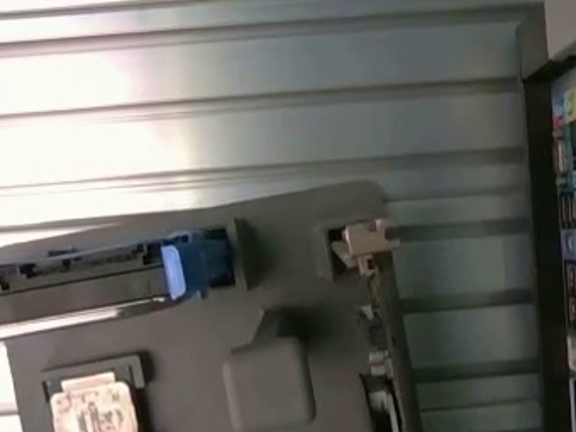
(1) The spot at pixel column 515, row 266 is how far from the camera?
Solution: 36.9 centimeters
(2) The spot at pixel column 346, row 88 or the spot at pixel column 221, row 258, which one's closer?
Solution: the spot at pixel column 221, row 258
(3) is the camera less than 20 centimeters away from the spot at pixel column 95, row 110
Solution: nope
